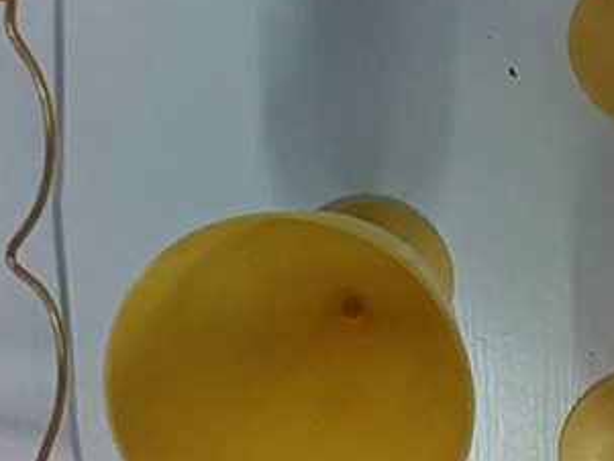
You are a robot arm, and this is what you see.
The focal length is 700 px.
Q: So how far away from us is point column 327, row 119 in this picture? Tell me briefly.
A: It's 306 mm away.
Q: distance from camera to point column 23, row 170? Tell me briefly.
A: It's roughly 336 mm from the lens.
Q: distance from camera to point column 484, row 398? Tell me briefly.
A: I'd estimate 307 mm.
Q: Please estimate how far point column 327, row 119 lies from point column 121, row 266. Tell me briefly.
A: Close to 121 mm.
